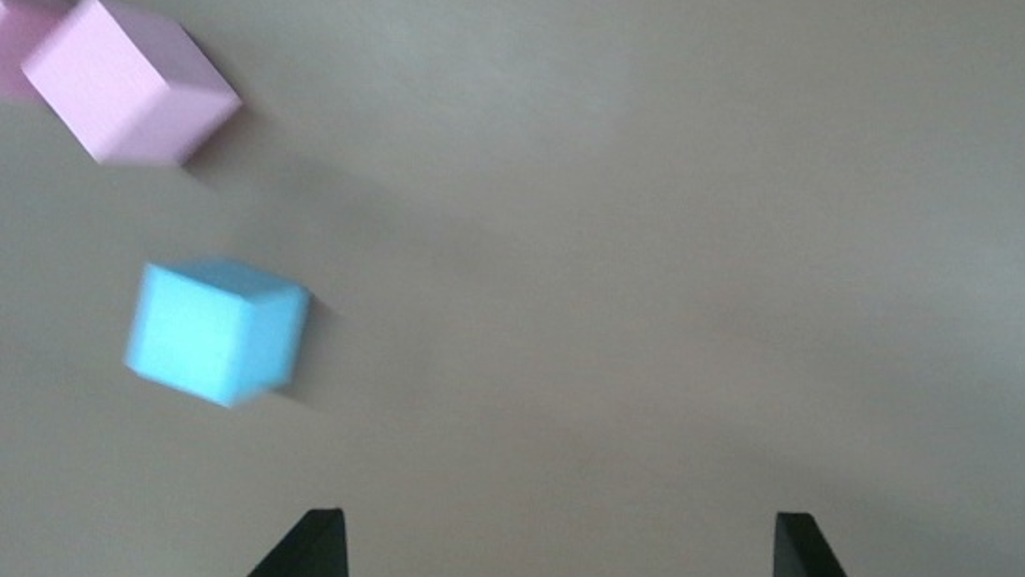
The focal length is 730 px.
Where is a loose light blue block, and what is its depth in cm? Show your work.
Pixel: (216, 330)
Endpoints: (137, 309), (298, 352)
Apparent size = sqrt((298 - 137)^2 + (352 - 309)^2) = 167 px
Physical size ≈ 9.1 cm
Depth = focal length * physical size / apparent size = 730 * 9.1 / 167 = 39.8 cm
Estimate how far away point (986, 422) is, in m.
0.405
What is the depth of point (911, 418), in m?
0.410
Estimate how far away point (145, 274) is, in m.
0.456
